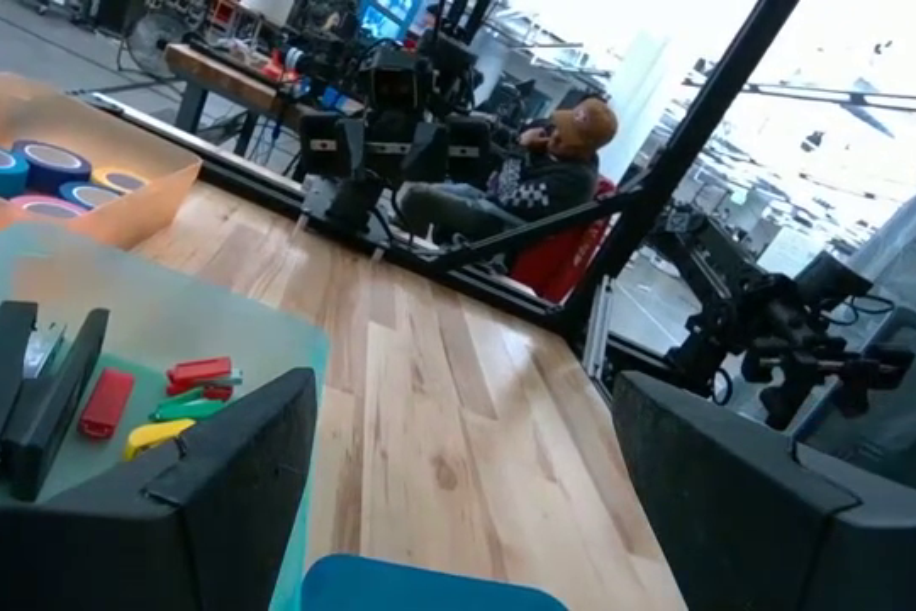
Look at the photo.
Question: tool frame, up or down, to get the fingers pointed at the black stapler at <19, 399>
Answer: It's down in the gripper's frame.

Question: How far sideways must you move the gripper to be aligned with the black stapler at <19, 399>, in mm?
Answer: Maybe 195 mm to the left.

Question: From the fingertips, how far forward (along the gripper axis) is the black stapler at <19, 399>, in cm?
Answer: About 12.4 cm along the axis.

